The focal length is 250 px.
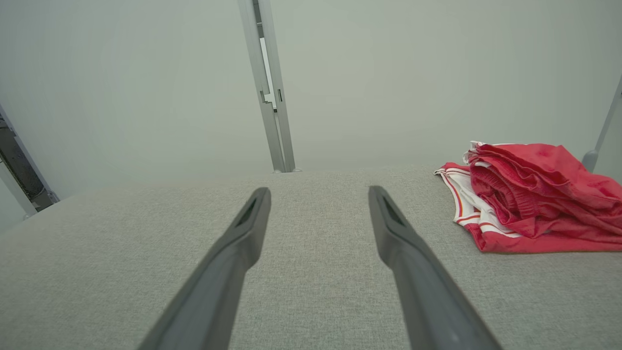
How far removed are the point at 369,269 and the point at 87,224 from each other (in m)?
0.47

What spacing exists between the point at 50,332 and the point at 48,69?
3.104ft

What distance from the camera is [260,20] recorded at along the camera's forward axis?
2.166 feet

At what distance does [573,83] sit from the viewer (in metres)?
0.65

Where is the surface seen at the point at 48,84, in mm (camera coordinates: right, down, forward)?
(-895, -308, 782)

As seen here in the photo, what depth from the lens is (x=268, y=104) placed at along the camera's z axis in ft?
2.48

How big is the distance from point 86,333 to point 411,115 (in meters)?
0.80

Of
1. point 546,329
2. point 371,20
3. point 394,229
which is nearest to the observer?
point 394,229

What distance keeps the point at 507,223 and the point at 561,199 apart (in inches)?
2.17

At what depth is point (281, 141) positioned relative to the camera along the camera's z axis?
809 mm

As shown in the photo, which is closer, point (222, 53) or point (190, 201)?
point (190, 201)

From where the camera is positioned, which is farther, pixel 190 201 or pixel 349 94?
pixel 349 94

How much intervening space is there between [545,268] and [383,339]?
18.4 cm

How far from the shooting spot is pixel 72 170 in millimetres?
935

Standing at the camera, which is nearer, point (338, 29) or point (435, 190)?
point (435, 190)

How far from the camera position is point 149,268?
0.29 m

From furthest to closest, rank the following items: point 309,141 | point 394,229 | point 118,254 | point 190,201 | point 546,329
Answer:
point 309,141, point 190,201, point 118,254, point 546,329, point 394,229

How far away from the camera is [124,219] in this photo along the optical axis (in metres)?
0.41

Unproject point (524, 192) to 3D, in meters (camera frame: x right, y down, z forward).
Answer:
(0.235, 0.020, 0.265)

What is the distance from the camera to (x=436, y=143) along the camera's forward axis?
2.507 feet

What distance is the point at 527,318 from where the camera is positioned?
0.20m

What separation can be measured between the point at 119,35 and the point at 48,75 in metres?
0.33

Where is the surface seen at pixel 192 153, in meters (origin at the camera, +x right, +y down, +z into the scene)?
(-0.417, -0.075, 0.856)
